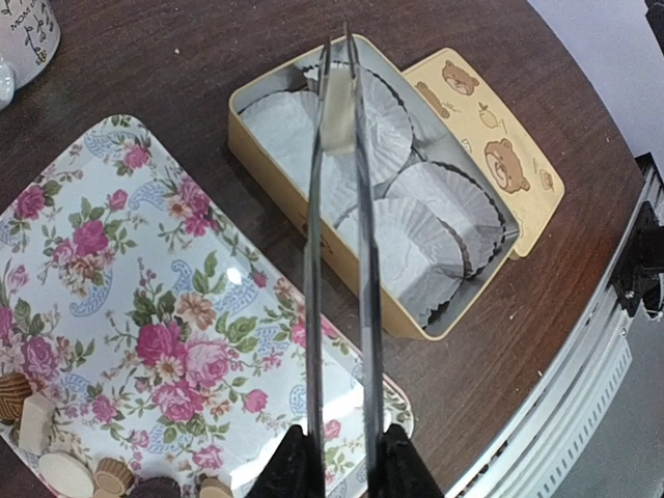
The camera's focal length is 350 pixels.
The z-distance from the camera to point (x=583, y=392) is 0.293 meters.
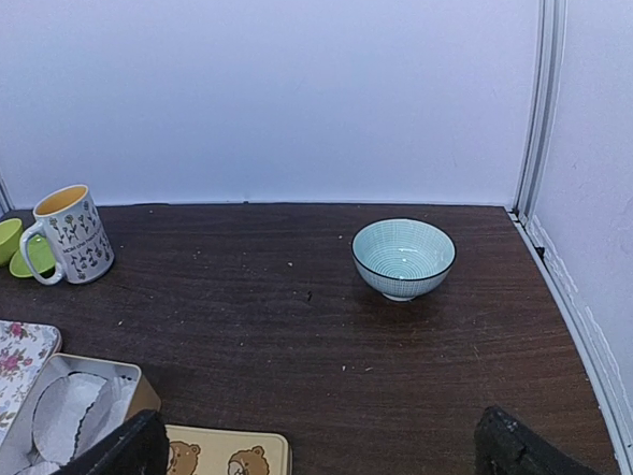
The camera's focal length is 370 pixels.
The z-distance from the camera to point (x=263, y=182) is 0.615 meters.
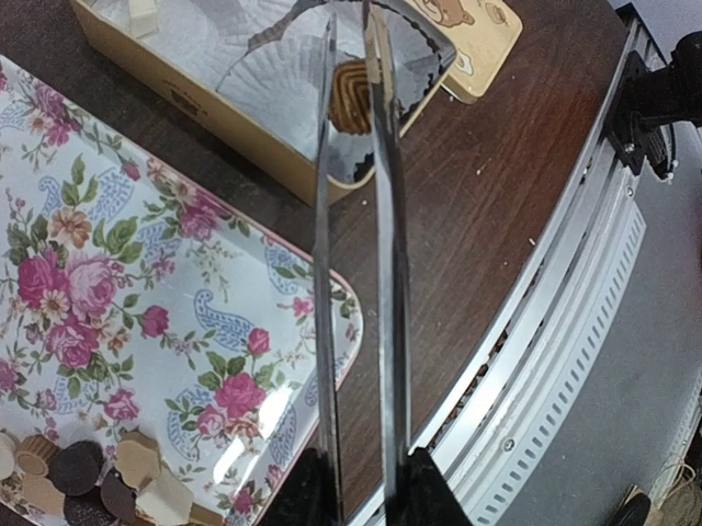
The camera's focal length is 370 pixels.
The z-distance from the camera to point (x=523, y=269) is 0.252 meters.
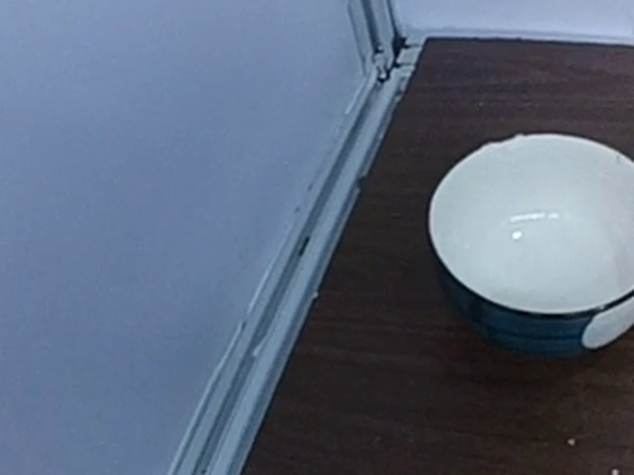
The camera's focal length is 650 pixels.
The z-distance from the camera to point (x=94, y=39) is 0.277 meters.
